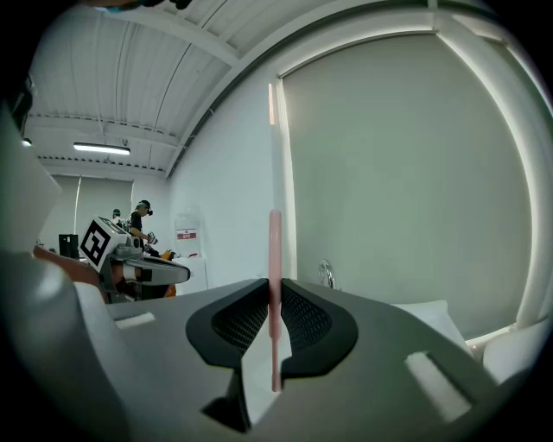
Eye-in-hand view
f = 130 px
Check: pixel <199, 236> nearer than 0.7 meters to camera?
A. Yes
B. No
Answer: B
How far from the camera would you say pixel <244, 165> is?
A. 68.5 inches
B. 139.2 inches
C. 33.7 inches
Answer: C
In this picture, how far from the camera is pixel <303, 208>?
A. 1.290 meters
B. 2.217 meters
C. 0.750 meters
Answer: C
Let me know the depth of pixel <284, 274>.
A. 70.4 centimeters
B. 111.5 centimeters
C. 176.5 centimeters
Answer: A
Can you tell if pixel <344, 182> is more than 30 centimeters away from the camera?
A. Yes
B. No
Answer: A
